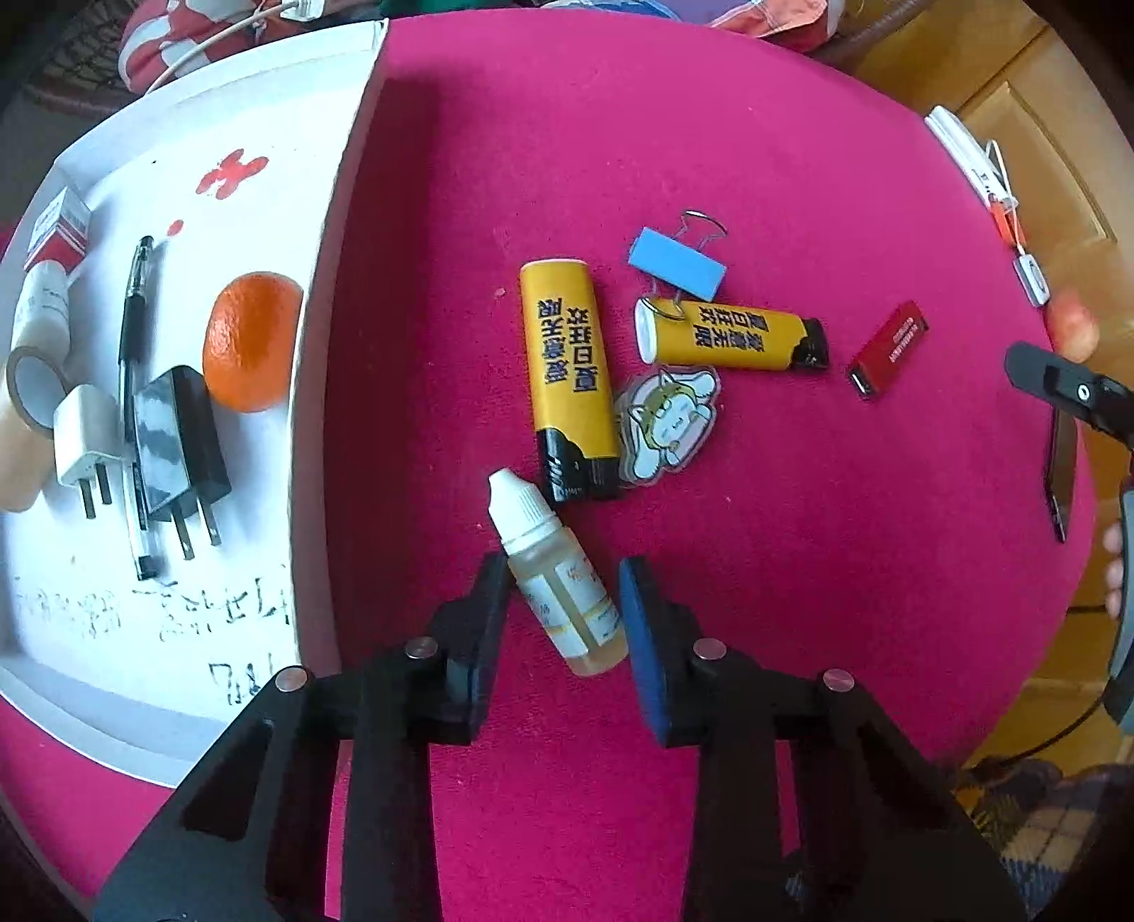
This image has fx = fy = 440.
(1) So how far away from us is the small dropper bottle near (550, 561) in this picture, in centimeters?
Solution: roughly 10.7 centimeters
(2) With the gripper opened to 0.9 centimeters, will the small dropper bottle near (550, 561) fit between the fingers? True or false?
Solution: false
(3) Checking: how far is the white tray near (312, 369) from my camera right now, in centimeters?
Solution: roughly 9.9 centimeters
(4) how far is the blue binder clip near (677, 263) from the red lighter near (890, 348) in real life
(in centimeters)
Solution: roughly 11.3 centimeters
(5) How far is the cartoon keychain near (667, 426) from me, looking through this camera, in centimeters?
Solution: roughly 12.4 centimeters
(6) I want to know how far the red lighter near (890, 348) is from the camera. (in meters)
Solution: roughly 0.151 meters
